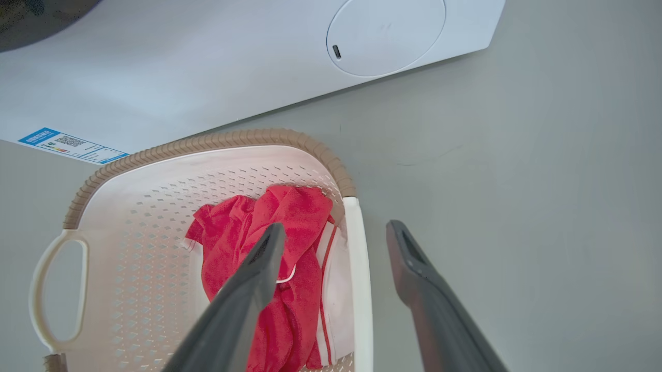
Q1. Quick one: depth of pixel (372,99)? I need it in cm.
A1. Somewhere near 31.6 cm.

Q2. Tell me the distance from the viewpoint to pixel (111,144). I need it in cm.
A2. I'd estimate 36.9 cm.

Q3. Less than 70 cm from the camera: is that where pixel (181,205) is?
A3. Yes.

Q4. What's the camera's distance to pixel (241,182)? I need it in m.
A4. 0.284 m.

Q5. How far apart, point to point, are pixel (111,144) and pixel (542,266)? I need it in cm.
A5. About 55.6 cm apart.

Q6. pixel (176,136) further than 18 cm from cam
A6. Yes.

